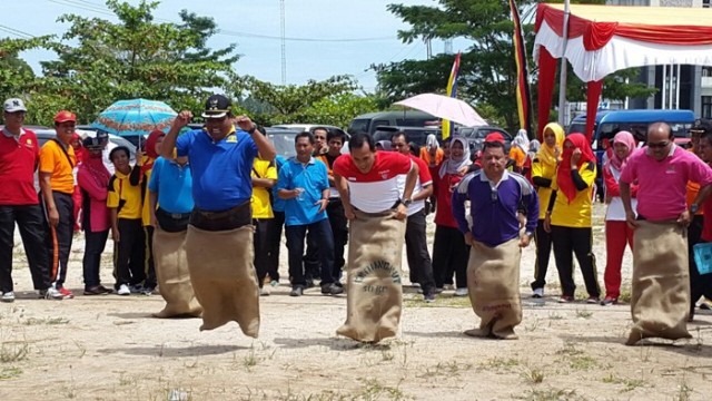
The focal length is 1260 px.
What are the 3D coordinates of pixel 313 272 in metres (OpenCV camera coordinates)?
(-0.49, 0.82, 14.37)

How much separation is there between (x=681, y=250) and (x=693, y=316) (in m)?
2.14

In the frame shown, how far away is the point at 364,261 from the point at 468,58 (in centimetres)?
3382

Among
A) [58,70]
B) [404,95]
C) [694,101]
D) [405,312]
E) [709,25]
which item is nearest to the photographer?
[405,312]

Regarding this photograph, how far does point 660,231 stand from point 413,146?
565 cm

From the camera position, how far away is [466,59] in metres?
43.0

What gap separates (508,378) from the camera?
8.43 m

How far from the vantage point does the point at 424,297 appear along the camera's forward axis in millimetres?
13125

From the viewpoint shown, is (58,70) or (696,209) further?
(58,70)

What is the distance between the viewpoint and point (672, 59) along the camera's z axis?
14.1 meters

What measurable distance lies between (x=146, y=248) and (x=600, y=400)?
6890mm

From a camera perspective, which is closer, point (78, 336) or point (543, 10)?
point (78, 336)

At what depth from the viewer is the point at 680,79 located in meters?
60.6

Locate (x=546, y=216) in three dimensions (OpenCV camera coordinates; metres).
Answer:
(1.96, 0.17, 12.97)

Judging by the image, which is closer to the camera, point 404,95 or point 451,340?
point 451,340

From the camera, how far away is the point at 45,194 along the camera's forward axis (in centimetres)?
1252

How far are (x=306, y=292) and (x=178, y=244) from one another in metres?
2.75

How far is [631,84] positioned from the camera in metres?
45.3

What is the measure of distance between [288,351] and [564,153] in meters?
4.56

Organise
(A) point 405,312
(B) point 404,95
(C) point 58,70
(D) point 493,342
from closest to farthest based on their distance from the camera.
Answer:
(D) point 493,342 → (A) point 405,312 → (C) point 58,70 → (B) point 404,95

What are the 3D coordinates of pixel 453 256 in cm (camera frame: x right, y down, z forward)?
(108, 62, 1401)

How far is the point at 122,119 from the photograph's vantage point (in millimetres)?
15695

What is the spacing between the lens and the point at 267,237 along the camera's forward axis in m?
13.6
